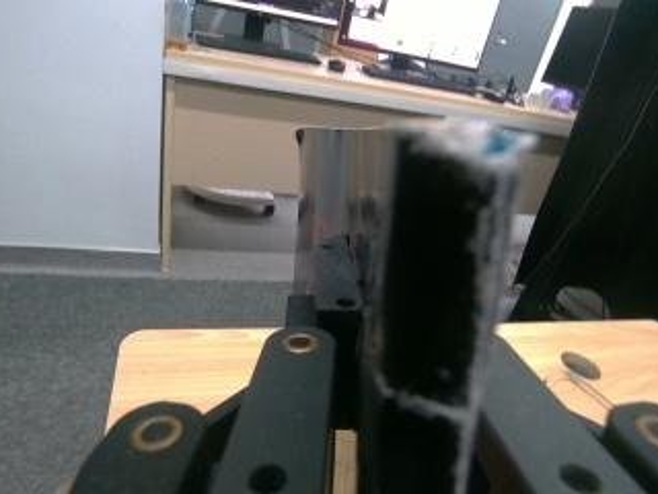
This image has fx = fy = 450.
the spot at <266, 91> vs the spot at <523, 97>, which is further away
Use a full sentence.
For the spot at <266, 91> versus the spot at <523, 97>, the deeper object is the spot at <523, 97>.

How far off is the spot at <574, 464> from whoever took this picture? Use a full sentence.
The spot at <574, 464> lies at roughly 0.05 m from the camera.

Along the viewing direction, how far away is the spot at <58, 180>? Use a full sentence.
The image puts the spot at <58, 180> at a depth of 1.37 m.

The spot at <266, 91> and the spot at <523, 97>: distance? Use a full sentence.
The Euclidean distance from the spot at <266, 91> to the spot at <523, 97> measures 1.11 m.

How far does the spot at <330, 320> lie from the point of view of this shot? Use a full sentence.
The range from the camera to the spot at <330, 320> is 0.08 m.

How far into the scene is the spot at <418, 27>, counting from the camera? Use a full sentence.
Seen from the camera, the spot at <418, 27> lies at a depth of 1.76 m.

